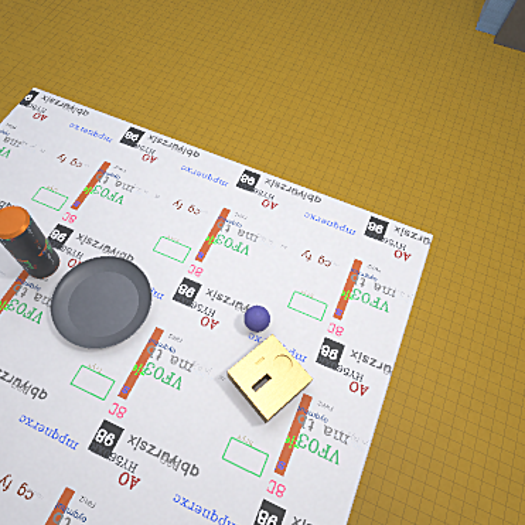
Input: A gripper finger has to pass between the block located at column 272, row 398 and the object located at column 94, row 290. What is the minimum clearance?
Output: approx. 14.6 cm
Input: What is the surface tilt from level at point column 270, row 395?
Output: approx. 0 deg
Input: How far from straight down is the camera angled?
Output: approx. 27 deg
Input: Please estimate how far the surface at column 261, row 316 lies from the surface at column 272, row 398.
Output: approx. 11.6 cm
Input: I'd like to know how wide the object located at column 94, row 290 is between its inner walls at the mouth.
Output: approx. 14.9 cm
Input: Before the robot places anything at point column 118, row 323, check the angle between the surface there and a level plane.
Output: approx. 1 deg
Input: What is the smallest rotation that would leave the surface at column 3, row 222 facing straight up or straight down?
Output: approx. 0 deg
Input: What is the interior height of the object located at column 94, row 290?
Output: approx. 1.3 cm
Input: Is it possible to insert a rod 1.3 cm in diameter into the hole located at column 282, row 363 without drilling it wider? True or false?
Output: true
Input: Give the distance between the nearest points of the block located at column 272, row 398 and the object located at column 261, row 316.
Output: approx. 1.5 cm
